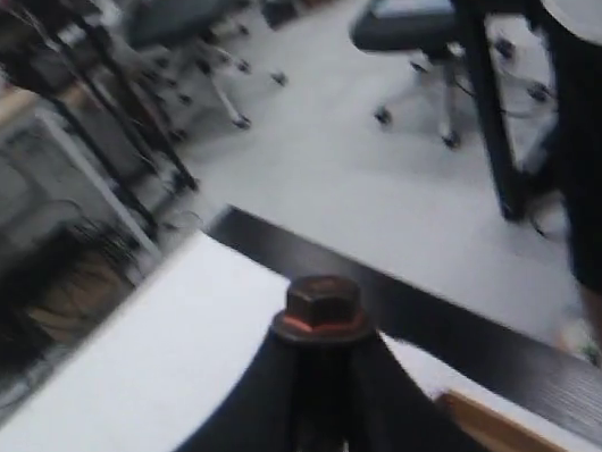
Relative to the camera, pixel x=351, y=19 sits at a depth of 3.12 m.
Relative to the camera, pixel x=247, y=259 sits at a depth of 0.86 m.
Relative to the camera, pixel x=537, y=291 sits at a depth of 1.47 m.
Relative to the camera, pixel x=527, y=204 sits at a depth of 1.69 m.
